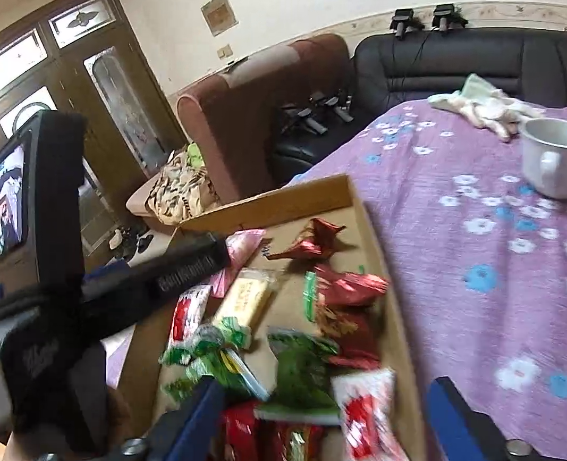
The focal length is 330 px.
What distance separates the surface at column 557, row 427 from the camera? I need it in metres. about 0.10m
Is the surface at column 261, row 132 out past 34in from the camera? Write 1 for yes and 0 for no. 1
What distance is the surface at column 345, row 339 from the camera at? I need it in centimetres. about 19cm
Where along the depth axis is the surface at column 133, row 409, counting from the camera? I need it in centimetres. about 21cm
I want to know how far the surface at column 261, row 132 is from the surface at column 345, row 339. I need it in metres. about 1.30m
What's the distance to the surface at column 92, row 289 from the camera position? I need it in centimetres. about 11cm
